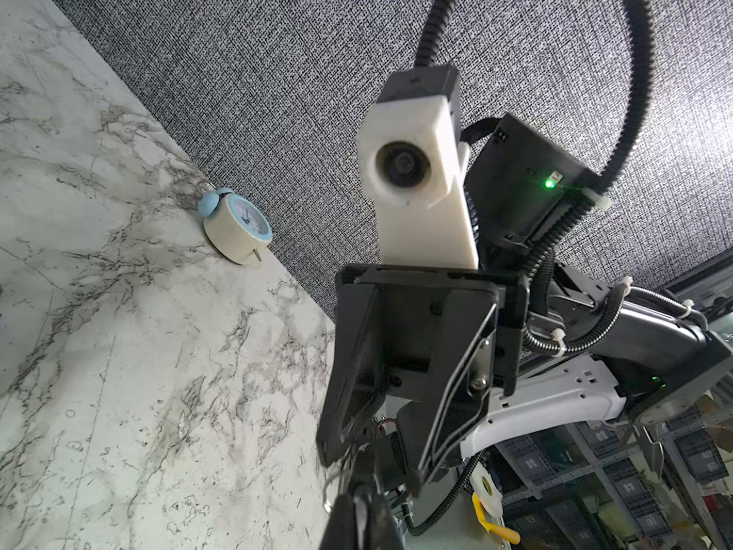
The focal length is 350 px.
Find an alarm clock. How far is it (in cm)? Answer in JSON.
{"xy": [238, 228], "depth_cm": 45.8}
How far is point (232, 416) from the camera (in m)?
0.356
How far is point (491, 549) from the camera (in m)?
0.708
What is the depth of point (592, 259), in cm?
64.5
